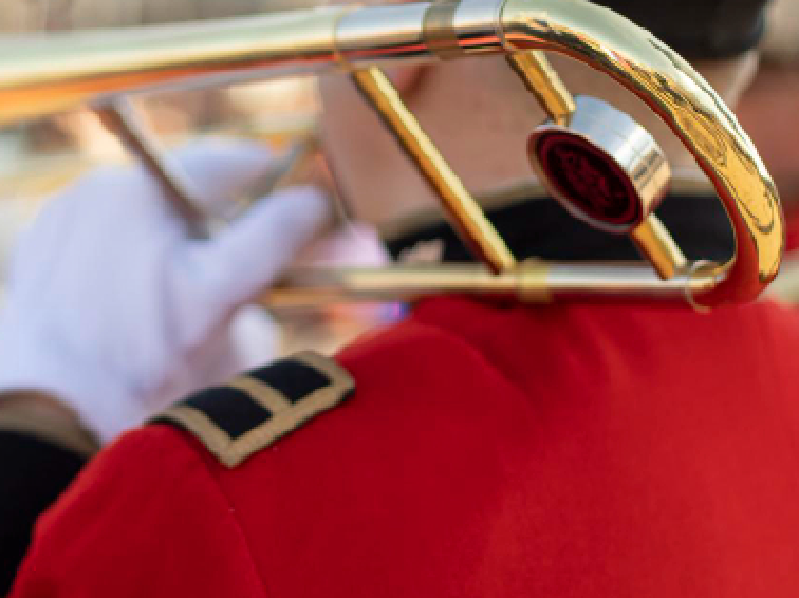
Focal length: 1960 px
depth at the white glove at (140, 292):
99.0 cm
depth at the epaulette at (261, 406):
77.2 cm
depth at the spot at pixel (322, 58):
81.9 cm
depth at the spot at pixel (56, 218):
104.3 cm
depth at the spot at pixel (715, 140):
73.5 cm
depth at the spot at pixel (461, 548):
75.4 cm
